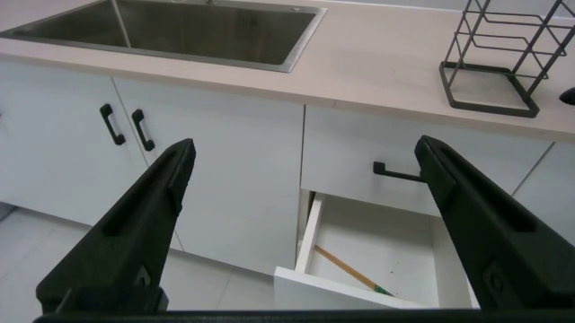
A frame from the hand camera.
> Is the spot at (x=425, y=111) more remote from the camera than the spot at (x=406, y=271)? Answer yes or no.
no
> Now find how far the thin wooden stick at (x=346, y=267) is from the spot at (x=20, y=293).
108 centimetres
> Checking: how far is the spot at (x=467, y=257) from the spot at (x=425, y=111)?
39 centimetres
> How far does the camera sit from the thin wooden stick at (x=346, y=267)?
70 centimetres
